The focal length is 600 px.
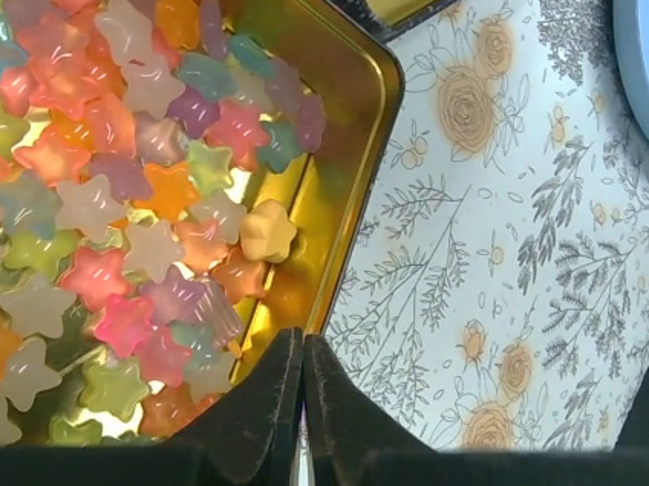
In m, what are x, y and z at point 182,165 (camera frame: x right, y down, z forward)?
(-0.049, -0.026, 0.207)

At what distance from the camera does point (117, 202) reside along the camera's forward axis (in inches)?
7.52

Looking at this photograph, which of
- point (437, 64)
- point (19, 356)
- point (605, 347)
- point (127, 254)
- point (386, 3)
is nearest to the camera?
point (19, 356)

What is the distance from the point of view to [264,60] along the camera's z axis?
22.4 centimetres

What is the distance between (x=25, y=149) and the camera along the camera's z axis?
0.576 feet

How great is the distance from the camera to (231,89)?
21.7cm

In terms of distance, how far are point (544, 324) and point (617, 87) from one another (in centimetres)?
16.4

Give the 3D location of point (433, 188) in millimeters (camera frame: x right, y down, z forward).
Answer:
(53, -26, 293)

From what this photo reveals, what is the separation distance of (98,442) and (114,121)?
104mm

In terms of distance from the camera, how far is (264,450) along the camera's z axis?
7.5 centimetres

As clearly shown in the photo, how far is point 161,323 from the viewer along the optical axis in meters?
0.201

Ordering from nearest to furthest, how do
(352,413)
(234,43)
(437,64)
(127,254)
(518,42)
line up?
1. (352,413)
2. (127,254)
3. (234,43)
4. (437,64)
5. (518,42)

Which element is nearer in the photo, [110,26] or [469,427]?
[110,26]

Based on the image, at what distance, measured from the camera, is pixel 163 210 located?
20.2 centimetres

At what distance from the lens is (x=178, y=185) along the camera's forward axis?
0.673 ft

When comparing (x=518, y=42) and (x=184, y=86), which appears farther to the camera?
(x=518, y=42)

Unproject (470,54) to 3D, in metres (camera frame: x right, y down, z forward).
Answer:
(0.074, -0.095, 0.310)

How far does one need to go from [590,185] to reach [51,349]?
31.7 cm

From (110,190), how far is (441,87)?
0.174m

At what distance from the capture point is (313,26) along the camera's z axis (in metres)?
0.206

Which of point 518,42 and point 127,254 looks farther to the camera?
point 518,42

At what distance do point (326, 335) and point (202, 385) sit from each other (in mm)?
65

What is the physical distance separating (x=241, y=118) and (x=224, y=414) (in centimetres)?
14.9
